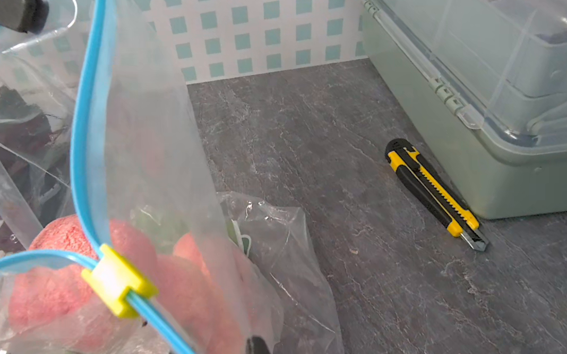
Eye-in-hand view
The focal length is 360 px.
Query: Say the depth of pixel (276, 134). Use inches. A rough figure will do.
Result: Along the camera's viewing axis, pixel (276, 134) is 22 in out.
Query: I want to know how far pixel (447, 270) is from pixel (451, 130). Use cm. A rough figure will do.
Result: The straight-line distance between pixel (447, 270) and pixel (451, 130) is 14 cm.
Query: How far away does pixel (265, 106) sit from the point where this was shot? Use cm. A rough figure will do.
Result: In camera coordinates, pixel (265, 106) has a depth of 61 cm.
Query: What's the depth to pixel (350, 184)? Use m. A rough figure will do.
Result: The camera sees pixel (350, 184) at a depth of 0.48 m.
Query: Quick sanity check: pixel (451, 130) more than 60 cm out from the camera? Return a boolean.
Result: false
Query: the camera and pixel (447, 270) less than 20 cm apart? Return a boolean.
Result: false
